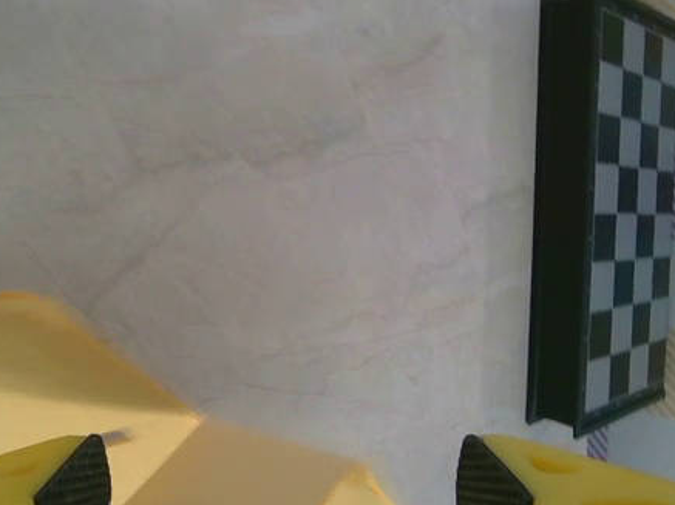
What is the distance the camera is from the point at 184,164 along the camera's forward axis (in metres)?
0.291

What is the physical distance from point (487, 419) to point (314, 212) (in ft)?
0.799

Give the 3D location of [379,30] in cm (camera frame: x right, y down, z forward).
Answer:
(2.5, -13.8, 37.7)

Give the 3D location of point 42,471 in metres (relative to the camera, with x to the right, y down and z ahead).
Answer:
(-0.037, 0.028, 0.073)

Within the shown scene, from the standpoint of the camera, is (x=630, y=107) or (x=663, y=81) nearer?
(x=630, y=107)

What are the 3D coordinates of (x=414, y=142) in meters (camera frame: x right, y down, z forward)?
(0.050, -0.073, 0.407)

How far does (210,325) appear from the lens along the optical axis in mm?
307

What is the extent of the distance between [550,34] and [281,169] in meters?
0.293

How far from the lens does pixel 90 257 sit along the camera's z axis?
0.857 ft

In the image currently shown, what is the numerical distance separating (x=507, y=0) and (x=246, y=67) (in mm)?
255

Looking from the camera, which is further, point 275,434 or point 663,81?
point 663,81

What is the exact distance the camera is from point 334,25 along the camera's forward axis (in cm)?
35.1

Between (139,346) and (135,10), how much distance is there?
0.514ft

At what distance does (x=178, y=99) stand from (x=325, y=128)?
0.315 ft

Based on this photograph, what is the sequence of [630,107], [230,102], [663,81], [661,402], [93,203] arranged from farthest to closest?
[661,402], [663,81], [630,107], [230,102], [93,203]

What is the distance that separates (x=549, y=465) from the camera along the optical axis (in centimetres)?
8.0

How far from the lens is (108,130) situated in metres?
0.263

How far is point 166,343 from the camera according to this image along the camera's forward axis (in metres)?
0.290

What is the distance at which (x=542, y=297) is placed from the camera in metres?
0.515

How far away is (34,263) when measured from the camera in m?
0.245

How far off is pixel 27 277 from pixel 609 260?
0.451 metres

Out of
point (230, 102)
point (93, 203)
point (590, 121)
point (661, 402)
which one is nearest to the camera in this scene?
point (93, 203)

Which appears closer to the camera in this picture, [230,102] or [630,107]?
[230,102]
